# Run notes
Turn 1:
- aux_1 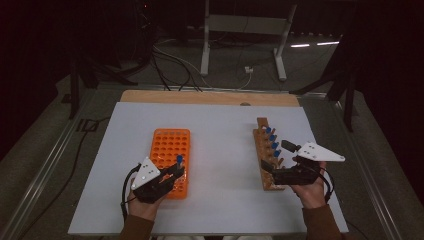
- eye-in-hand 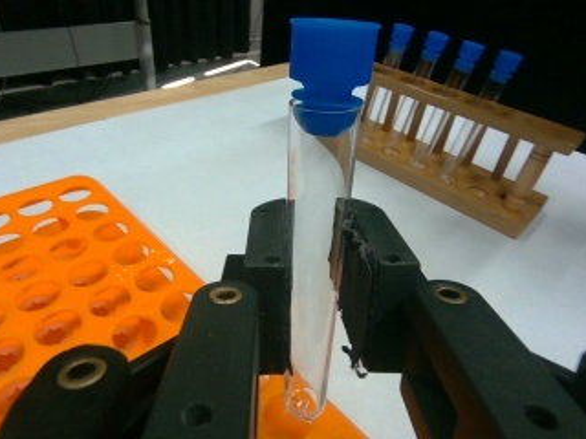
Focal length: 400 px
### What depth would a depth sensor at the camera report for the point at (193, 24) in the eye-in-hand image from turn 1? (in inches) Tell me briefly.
About 90.6 inches from the camera.

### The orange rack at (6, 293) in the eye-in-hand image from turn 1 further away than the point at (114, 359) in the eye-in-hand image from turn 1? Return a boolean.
True

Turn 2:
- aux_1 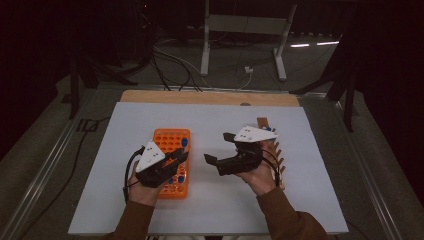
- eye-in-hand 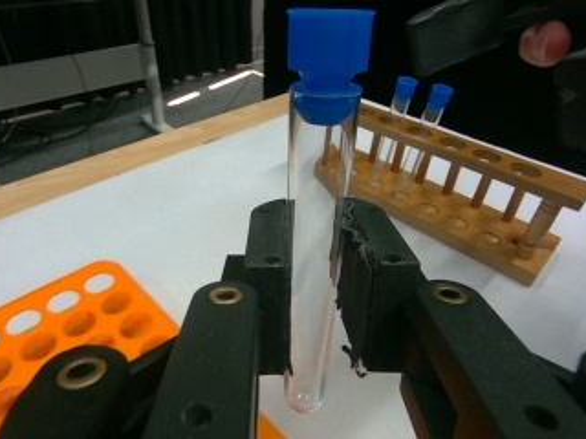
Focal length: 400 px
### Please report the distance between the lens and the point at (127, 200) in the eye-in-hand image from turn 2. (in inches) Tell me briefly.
Approximately 15.5 inches.

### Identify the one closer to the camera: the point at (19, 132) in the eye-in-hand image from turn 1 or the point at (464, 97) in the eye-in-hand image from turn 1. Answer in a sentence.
The point at (464, 97) in the eye-in-hand image from turn 1 is the nearer one.

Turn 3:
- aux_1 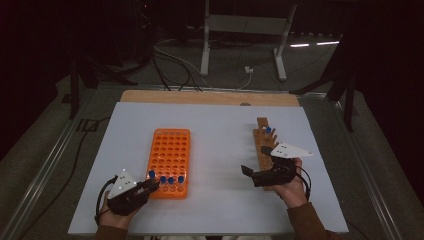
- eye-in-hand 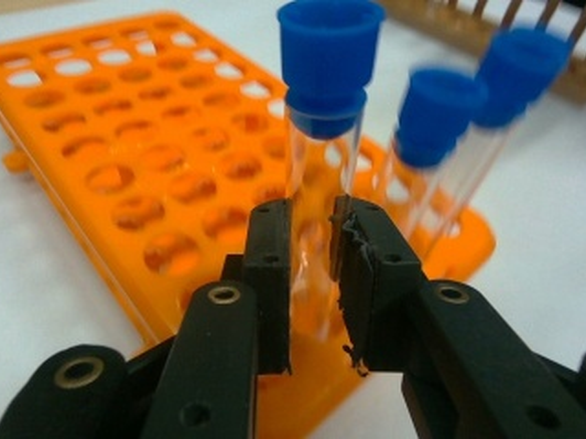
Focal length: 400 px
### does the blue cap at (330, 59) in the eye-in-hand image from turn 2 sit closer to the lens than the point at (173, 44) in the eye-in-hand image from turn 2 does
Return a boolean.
True

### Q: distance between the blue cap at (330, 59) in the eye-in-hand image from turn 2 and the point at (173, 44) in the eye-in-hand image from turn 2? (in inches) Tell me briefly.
Just about 97.8 inches.

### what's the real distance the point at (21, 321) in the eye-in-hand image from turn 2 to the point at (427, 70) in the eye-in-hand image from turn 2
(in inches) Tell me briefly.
They're about 11.9 inches apart.

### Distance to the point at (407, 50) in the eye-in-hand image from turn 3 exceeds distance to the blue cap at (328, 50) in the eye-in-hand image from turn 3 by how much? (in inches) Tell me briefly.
Roughly 12.8 inches farther from the camera.

